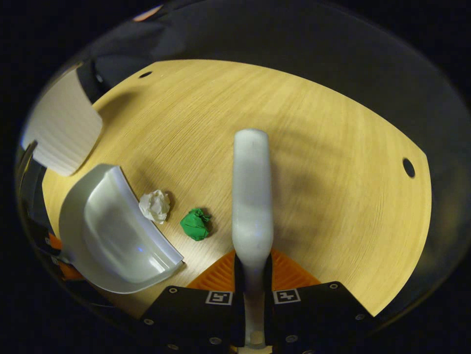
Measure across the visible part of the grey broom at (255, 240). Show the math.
Real span: about 3.2 cm
Edge pixels: (232, 241), (273, 240)
Span in pixels = sqrt((273 - 232)^2 + (241 - 240)^2) = 41 px
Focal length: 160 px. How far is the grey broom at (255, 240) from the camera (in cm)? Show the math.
Distance = focal length * real span / span in pixels = 160 * 3.2 / 41 = 12.5 cm
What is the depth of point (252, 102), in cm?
24.5
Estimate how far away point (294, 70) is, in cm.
26.7
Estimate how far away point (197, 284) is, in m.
0.079
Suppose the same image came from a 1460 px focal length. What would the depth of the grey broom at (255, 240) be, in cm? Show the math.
Distance = focal length * real span / span in pixels = 1460 * 3.2 / 41 = 114.0 cm
